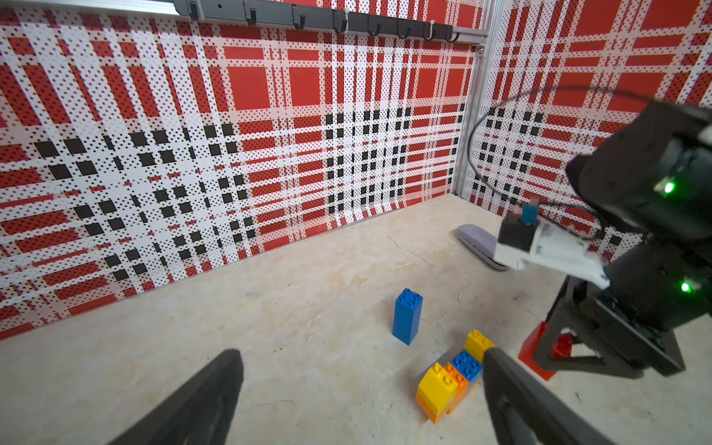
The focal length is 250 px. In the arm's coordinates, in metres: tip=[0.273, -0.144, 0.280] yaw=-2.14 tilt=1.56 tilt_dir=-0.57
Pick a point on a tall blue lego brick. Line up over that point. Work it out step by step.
Tall blue lego brick: pixel (409, 303)
Where the gripper would land: below the picture
Offset right in the picture ≈ 0.077 m
Offset up in the picture ≈ 0.219 m
Picture right, in the arm's axes = (cos(yaw), sin(yaw)) = (cos(-2.14), sin(-2.14)) = (-0.539, -0.842)
Picture up, in the arm's axes = (-sin(yaw), cos(yaw)) = (0.842, -0.539)
Move = offset right × picture right + offset up × picture up = 0.077 × (-0.539, -0.842) + 0.219 × (0.842, -0.539) = (0.143, -0.183) m
New position = tip + move = (0.273, -0.144) + (0.143, -0.183) = (0.416, -0.327) m
Distance to move = √(0.143² + (-0.183)²) = 0.232 m
Lined up before the move (within 0.02 m)? 0.232 ≥ 0.02, so no
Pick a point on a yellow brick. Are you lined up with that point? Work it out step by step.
Yellow brick: pixel (438, 386)
Where the gripper would land: below the picture
Offset right in the picture ≈ 0.095 m
Offset up in the picture ≈ 0.113 m
Picture right, in the arm's axes = (cos(yaw), sin(yaw)) = (cos(-2.14), sin(-2.14)) = (-0.539, -0.842)
Picture up, in the arm's axes = (-sin(yaw), cos(yaw)) = (0.842, -0.539)
Move = offset right × picture right + offset up × picture up = 0.095 × (-0.539, -0.842) + 0.113 × (0.842, -0.539) = (0.044, -0.141) m
New position = tip + move = (0.273, -0.144) + (0.044, -0.141) = (0.317, -0.285) m
Distance to move = √(0.044² + (-0.141)²) = 0.148 m
Lined up (within 0.02 m)? 0.148 ≥ 0.02, so no
